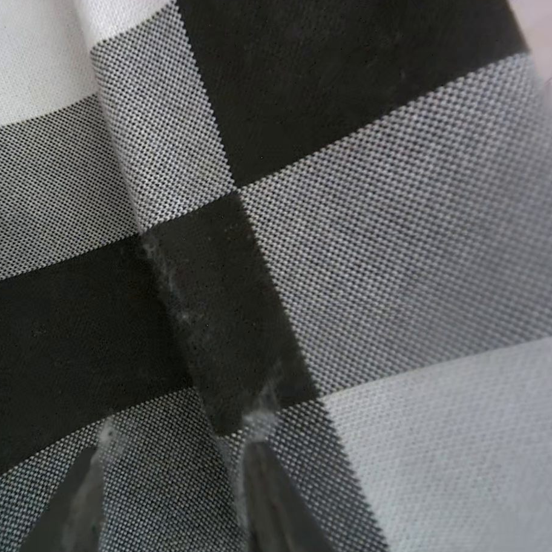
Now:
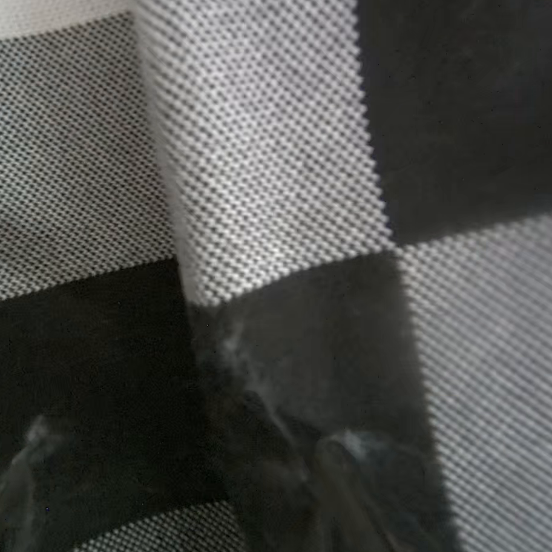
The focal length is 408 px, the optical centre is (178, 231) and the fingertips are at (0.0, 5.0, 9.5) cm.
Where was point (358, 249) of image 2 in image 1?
[220, 193]
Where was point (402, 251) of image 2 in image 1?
[240, 190]
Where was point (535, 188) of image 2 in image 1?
[303, 141]
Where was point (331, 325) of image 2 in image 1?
[214, 239]
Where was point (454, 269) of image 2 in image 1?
[268, 195]
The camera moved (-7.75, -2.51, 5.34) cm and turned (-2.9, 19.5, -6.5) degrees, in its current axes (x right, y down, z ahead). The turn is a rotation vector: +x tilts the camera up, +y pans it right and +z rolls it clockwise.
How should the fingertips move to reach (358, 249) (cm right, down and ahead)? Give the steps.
Same point in image 1: (220, 193)
Lens distortion: small
With the camera's turn undone = (220, 193) rotated by (2.9, -19.5, 6.5) degrees = (85, 168)
Disparity in x = 85 - 358 = -273 px
Pixels from centre = 85 - 178 = -93 px
Depth = (focal length * move right - pixels from centre * move ahead) / disparity = (408 * (-7.75) - (-93) * 5.34) / (-273) = (-3162 - (-496.62)) / (-273) = -2665.38 / (-273) = 9.8 cm
Right of the camera = (x - centre x) * depth / focal length = (358 - 178) * 9.8 / 408 = 4.3 cm
Down from the camera = (y - centre y) * depth / focal length = (249 - 231) * 9.8 / 408 = 0.4 cm
Offset = (right, down, depth) - fingertips = (4.3, 0.4, 9.8) - (0.0, 5.0, 9.5) = (4.3, -4.6, 0.3) cm
If I closed now, would that point be between the fingertips? no
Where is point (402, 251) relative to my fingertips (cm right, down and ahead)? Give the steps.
Same point in image 1: (240, 190)
Lens distortion: small
With the camera's turn undone = (240, 190) rotated by (2.9, -19.5, 6.5) degrees = (106, 168)
Disparity in x = 106 - 402 = -296 px
Pixels from centre = 106 - 178 = -72 px
Depth = (focal length * move right - pixels from centre * move ahead) / disparity = (408 * (-7.75) - (-72) * 5.34) / (-296) = (-3162 - (-384.48)) / (-296) = -2777.52 / (-296) = 9.4 cm
Right of the camera = (x - centre x) * depth / focal length = (402 - 178) * 9.4 / 408 = 5.2 cm
Down from the camera = (y - centre y) * depth / focal length = (251 - 231) * 9.4 / 408 = 0.5 cm
Offset = (right, down, depth) - fingertips = (5.2, 0.5, 9.4) - (0.0, 5.0, 9.5) = (5.2, -4.5, -0.1) cm
If I closed now, would that point be between the fingertips? no
